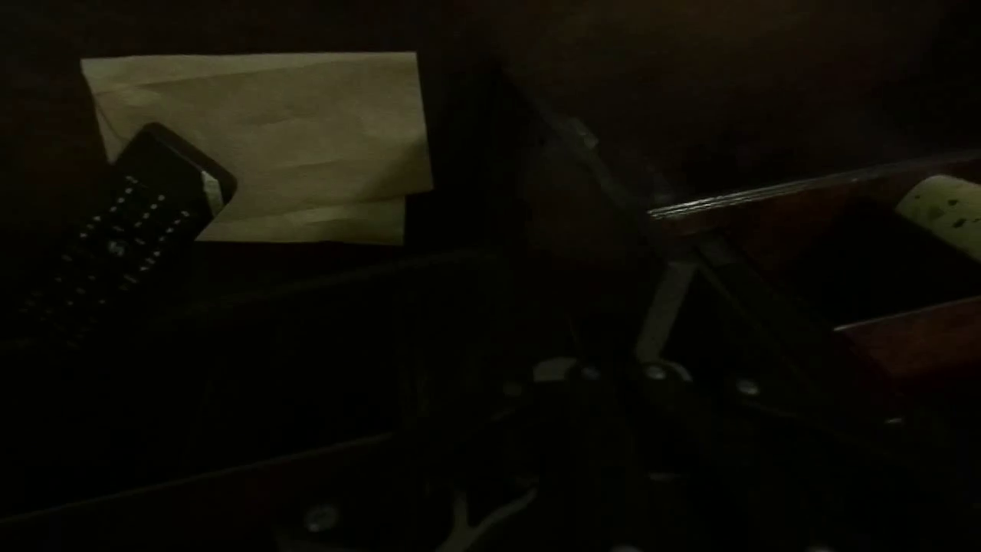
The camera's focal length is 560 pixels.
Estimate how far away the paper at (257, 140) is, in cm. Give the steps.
Actual size ≈ 11.2 cm
Opposite edges: (257, 55), (257, 241)
Size in pixels = 241 − 55 = 186 px
Depth = focal length × actual size ÷ size in pixels = 560 × 11.2 ÷ 186 = 33.7 cm
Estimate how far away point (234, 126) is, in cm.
30.9
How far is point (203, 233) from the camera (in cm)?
34.3
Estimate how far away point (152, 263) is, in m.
0.322
